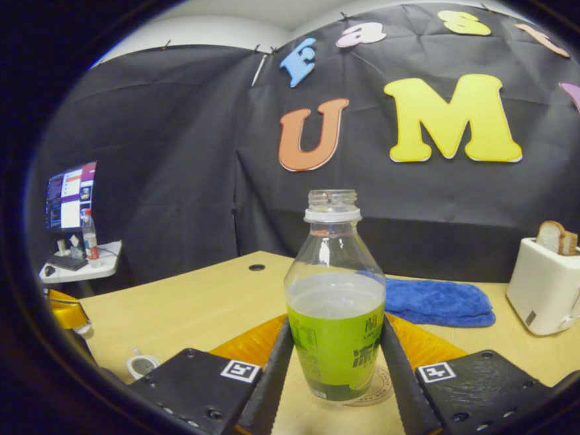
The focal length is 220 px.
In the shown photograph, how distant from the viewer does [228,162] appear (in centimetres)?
109.9

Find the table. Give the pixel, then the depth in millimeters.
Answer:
(200, 303), 474 millimeters

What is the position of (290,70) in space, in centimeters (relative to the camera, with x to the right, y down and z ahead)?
(-6.3, -91.3, 89.3)

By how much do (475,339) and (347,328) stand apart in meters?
0.329

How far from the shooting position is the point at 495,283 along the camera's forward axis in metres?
0.324

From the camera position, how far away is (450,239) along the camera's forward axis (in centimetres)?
40.7

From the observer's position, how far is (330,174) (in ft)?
2.203

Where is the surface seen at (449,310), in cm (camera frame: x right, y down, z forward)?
(28.6, 20.4, 27.2)

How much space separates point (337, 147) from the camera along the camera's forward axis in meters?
0.657

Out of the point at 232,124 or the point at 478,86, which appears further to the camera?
the point at 232,124

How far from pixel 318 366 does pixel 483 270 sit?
0.534 meters

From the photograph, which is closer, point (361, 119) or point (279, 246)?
point (361, 119)

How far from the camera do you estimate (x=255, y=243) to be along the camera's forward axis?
1033mm

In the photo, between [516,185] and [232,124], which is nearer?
[516,185]

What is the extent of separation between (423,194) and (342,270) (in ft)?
1.578

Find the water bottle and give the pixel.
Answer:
(336, 310)

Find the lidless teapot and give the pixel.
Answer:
(143,362)

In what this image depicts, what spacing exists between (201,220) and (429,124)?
108.0 centimetres

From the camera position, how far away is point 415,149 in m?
0.465

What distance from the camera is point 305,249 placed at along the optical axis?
11.6cm
